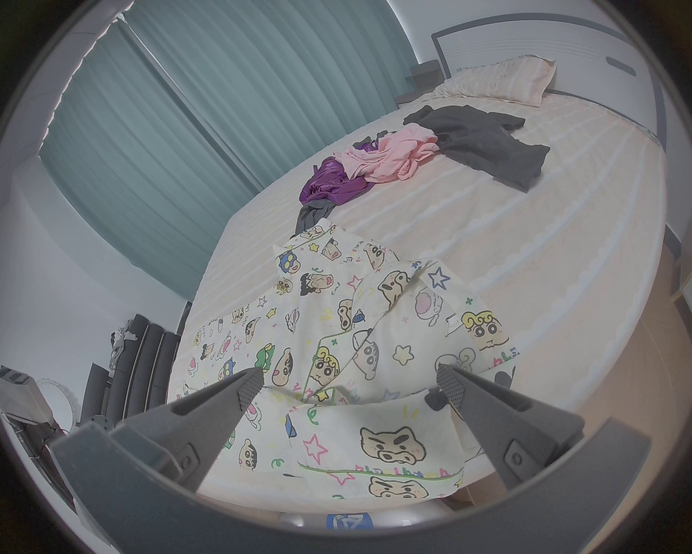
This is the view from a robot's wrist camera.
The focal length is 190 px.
what depth is pixel <469, 400> at
6.2 centimeters.
please estimate depth for pixel <308, 372>
20.8 centimeters.
Say how far pixel <471, 385> is from pixel <403, 296>.
16.0 centimeters.
Distance of pixel <200, 221> from the lens?
139.0 centimeters.
Estimate how far from the lens pixel <456, 335> is.
16.5 centimeters.
Of the two, pixel <471, 385> and pixel <403, 296>, which one is farther back?
Pixel <403, 296>.
